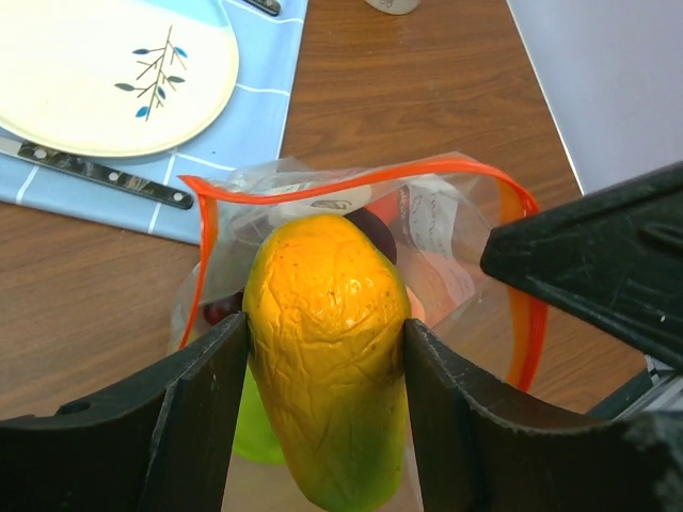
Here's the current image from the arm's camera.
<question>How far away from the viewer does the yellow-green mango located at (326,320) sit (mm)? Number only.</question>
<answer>127</answer>
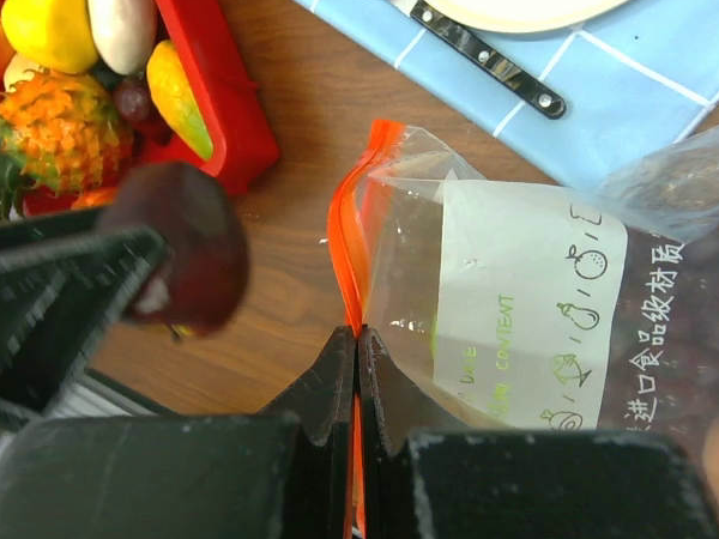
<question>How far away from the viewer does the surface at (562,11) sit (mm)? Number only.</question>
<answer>257</answer>
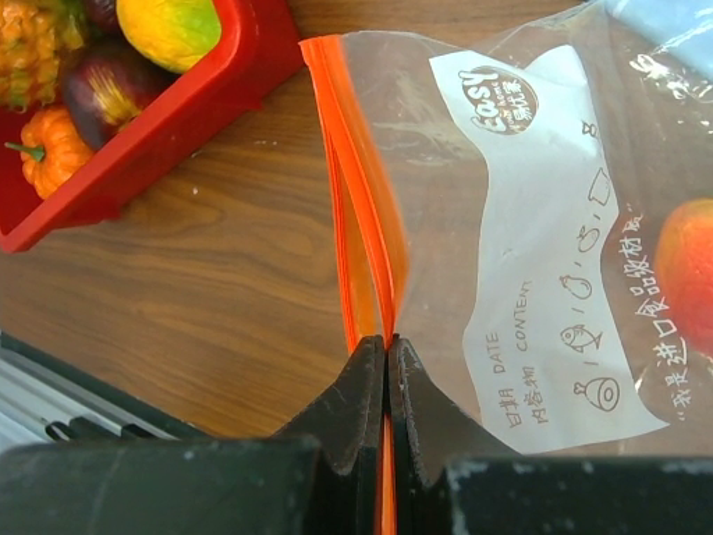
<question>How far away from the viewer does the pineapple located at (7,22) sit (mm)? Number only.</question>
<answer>358</answer>
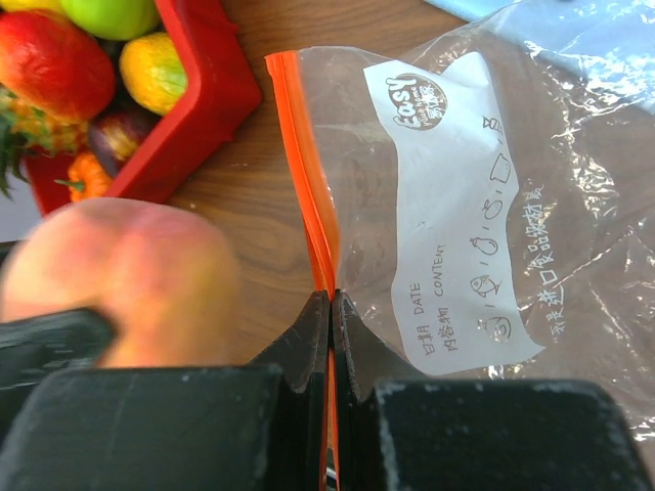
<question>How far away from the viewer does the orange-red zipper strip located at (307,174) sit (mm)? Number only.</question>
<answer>143</answer>
